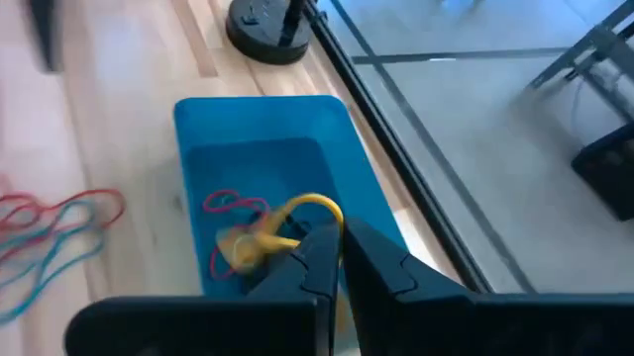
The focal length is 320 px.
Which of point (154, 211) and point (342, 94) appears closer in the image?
point (154, 211)

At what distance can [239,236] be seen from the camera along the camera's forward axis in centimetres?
31.2

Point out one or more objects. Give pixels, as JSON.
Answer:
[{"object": "yellow band", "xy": [287, 222]}]

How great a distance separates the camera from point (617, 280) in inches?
69.87

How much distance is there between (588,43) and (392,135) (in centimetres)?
281.1

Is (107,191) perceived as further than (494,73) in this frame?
No

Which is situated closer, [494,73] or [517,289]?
[517,289]

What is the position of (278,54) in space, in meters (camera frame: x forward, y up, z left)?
(0.461, 0.174, 0.052)

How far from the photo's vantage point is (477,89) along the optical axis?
2.332 metres

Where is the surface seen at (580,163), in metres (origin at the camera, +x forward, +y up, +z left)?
(2.126, 0.085, -1.762)

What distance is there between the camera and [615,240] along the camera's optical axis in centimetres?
194.8

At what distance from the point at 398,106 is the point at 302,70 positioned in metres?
1.567

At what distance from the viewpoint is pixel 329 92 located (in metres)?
0.485

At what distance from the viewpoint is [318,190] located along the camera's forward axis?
1.262 feet

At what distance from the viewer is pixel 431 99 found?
2086 millimetres

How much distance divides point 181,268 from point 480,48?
3.016 metres

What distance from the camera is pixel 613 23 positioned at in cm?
223.8

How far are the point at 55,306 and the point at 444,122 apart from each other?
6.792 feet
